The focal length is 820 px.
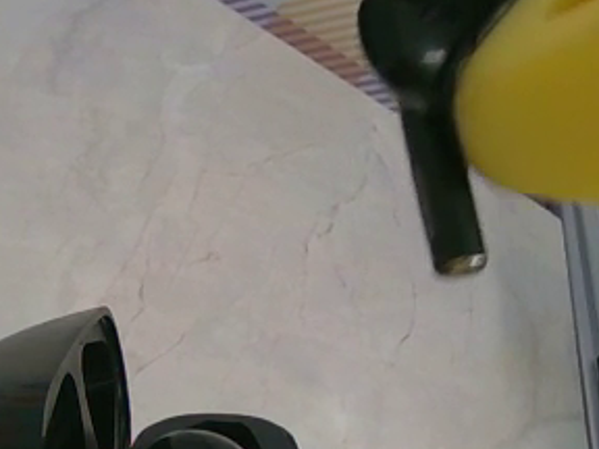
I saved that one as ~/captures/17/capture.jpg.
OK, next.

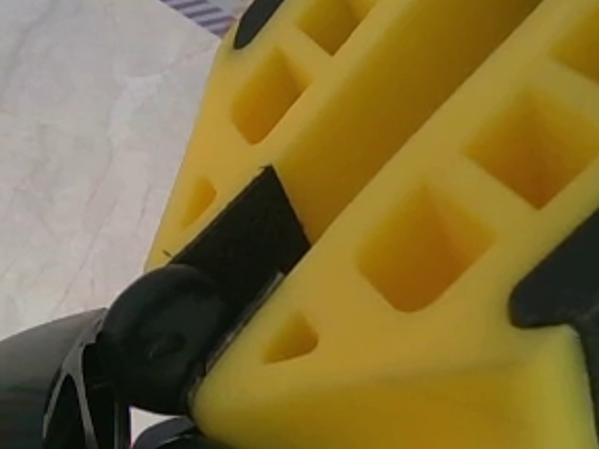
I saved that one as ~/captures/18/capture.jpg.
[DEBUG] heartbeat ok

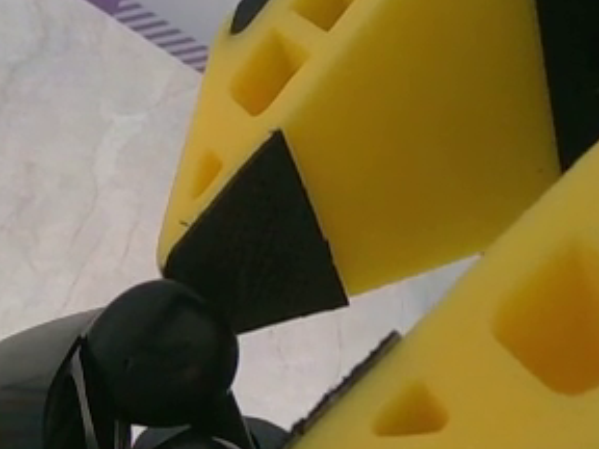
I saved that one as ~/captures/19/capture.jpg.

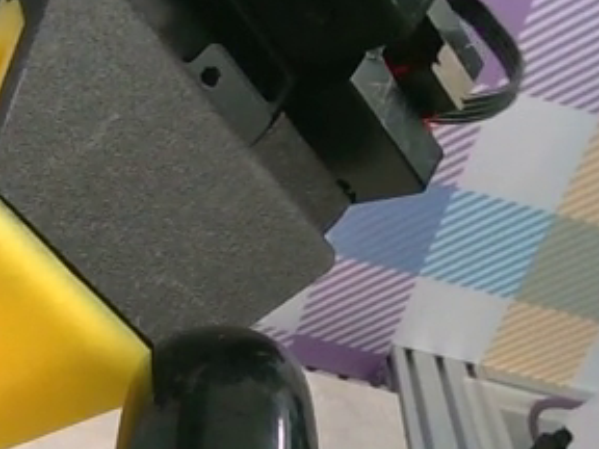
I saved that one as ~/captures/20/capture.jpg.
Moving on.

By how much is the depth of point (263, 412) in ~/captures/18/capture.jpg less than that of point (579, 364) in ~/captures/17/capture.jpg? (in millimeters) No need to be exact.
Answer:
428 millimetres
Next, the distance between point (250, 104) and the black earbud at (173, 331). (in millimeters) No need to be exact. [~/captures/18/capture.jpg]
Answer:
30 millimetres
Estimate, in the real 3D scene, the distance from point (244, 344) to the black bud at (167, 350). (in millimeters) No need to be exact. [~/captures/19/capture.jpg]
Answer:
343 millimetres
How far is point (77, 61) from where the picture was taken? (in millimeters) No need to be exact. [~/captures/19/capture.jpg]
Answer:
523 millimetres
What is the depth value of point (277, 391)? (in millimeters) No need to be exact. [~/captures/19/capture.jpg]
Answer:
408 millimetres
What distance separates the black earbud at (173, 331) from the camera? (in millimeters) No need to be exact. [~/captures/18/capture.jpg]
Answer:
80 millimetres
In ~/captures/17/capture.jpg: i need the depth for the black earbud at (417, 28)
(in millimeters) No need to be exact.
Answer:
80 millimetres
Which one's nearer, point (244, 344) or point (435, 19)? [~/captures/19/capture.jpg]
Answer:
point (435, 19)
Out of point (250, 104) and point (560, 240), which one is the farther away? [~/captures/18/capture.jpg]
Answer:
point (250, 104)
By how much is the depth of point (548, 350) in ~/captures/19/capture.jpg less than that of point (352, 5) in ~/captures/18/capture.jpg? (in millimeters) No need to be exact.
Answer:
29 millimetres
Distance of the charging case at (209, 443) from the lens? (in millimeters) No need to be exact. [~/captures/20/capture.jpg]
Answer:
69 millimetres
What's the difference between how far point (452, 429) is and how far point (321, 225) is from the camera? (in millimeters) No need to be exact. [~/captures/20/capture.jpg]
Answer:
545 millimetres
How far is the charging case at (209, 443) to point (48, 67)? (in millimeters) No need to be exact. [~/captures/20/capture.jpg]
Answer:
51 millimetres
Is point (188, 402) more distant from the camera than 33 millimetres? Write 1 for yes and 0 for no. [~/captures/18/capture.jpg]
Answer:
1
